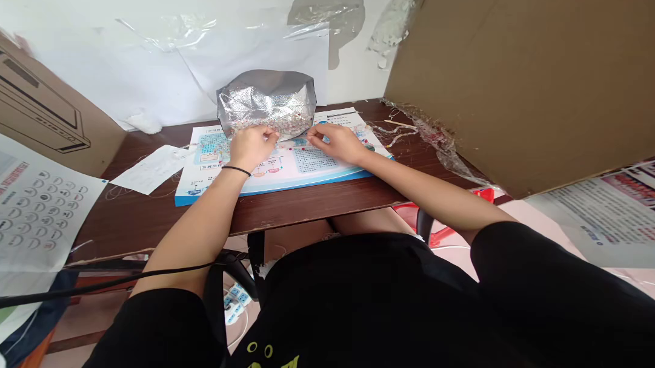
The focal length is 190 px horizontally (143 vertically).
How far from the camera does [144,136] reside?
1.443ft

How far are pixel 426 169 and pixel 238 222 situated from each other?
0.366m

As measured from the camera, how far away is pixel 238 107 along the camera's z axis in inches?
15.94

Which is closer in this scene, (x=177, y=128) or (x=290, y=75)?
(x=290, y=75)

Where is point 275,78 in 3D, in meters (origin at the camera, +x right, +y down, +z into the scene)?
(-0.106, -0.284, 0.364)

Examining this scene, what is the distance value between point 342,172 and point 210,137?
33.2 cm

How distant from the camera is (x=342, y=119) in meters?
0.477

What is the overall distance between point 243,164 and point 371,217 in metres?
0.344

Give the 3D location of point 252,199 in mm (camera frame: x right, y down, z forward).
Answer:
(-134, 35, 336)

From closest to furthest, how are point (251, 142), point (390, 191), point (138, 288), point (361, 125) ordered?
point (138, 288) → point (251, 142) → point (390, 191) → point (361, 125)

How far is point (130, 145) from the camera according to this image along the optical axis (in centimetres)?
41.0

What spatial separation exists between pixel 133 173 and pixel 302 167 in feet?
1.153

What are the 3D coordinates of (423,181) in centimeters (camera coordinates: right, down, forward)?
(14.4, -0.6, 30.7)

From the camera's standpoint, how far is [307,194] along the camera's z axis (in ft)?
1.135

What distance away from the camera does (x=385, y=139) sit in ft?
1.425

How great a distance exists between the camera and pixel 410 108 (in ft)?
1.550

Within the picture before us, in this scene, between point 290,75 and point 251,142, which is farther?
point 290,75

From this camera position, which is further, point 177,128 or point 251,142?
point 177,128

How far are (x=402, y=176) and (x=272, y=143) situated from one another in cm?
23.6

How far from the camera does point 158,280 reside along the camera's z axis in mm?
217

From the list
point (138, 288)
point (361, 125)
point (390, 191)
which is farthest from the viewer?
point (361, 125)

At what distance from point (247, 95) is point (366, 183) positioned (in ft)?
1.170

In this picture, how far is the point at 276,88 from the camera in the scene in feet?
1.300
